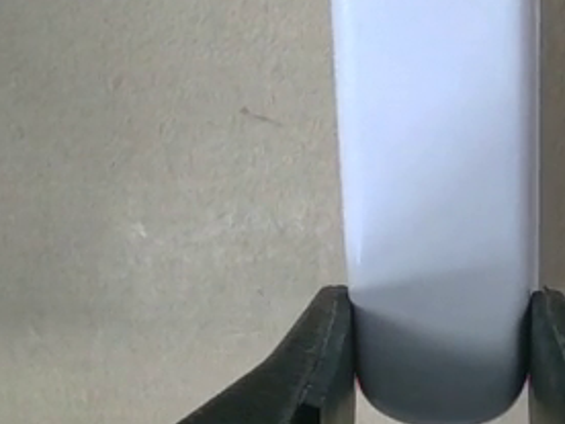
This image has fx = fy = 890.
[INFO] the stapler @ (428, 21) distance from lens (m): 0.12
[INFO] depth to pixel (432, 76) (m): 0.12
[INFO] distance camera to pixel (551, 72) (m): 0.15
[INFO] lens-to-pixel (121, 355) distance (m): 0.20
[INFO] pixel (66, 128) distance from viewpoint (m): 0.19
